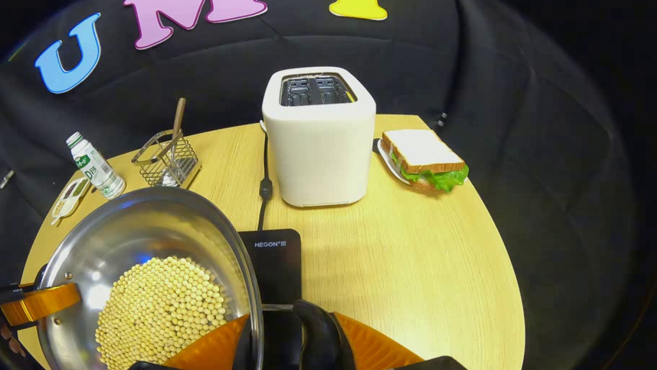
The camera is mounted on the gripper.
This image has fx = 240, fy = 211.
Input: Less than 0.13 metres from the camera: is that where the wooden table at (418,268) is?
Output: no
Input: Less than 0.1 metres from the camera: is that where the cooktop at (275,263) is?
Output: no
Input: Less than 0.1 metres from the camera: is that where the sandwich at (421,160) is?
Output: no
